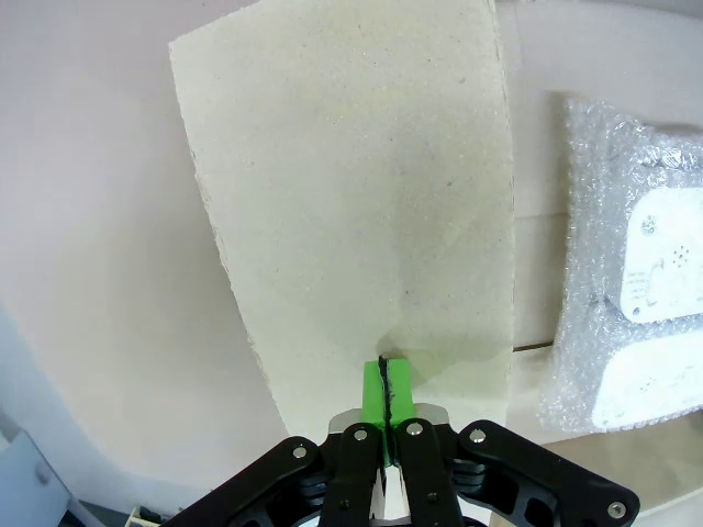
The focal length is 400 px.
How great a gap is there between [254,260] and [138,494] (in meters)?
0.55

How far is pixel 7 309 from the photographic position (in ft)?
1.08

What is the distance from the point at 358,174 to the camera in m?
0.12

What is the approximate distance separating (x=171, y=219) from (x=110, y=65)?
4.56 inches

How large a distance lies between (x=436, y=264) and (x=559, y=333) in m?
0.17

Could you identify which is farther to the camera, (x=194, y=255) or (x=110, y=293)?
(x=110, y=293)

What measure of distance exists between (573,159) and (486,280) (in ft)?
0.41

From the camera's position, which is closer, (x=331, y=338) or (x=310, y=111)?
(x=310, y=111)

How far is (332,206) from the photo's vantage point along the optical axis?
129 millimetres

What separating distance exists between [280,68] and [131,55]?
0.535 feet

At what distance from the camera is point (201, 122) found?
4.89 inches

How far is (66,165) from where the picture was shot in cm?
24.0

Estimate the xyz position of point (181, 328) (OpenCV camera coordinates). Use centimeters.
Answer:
(-13.1, 4.8, 29.2)

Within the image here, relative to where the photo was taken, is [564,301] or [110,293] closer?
[564,301]

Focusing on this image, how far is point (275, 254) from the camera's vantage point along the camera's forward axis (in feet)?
0.46

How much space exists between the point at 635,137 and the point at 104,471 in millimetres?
704

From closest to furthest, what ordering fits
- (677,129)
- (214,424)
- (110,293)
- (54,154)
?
(677,129) → (54,154) → (110,293) → (214,424)

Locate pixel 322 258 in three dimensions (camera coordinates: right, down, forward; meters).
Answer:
(-0.009, -0.003, 0.138)

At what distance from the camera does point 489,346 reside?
0.14 meters

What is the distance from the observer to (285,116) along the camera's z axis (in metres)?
0.12

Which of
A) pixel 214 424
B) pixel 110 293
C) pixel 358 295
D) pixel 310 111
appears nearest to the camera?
pixel 310 111

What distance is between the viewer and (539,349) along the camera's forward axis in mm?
257

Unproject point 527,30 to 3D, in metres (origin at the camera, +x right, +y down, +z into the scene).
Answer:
(0.095, -0.126, 0.170)
